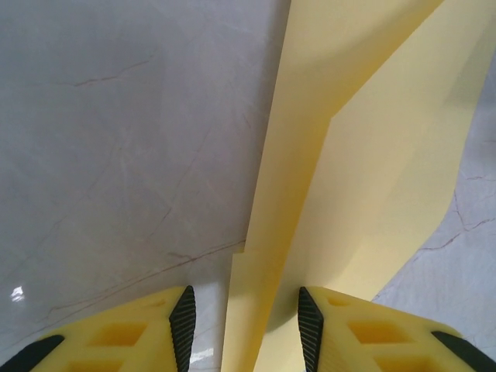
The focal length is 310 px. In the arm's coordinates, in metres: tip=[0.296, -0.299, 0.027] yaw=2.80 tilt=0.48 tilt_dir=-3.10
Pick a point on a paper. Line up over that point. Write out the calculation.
Paper: at (377, 197)
Where the gripper would land: (235, 288)
Gap right in the picture ≈ 0.059 m
Gap up in the picture ≈ 0.023 m
Picture right, in the arm's axes = (cos(yaw), sin(yaw)) = (cos(2.80), sin(2.80)) = (-0.942, 0.335)
Picture up, in the arm's axes = (-sin(yaw), cos(yaw)) = (-0.335, -0.942)
Move = gap right * picture right + gap up * picture up = 0.059 * (-0.942, 0.335) + 0.023 * (-0.335, -0.942) = (-0.063, -0.002) m
Target = tip + move = (0.296, -0.299) + (-0.063, -0.002) = (0.233, -0.301) m
Distance to move = sqrt((-0.063)^2 + (-0.002)^2) = 0.063 m
Already lined up (within 0.02 m)? 0.063 >= 0.02, so no
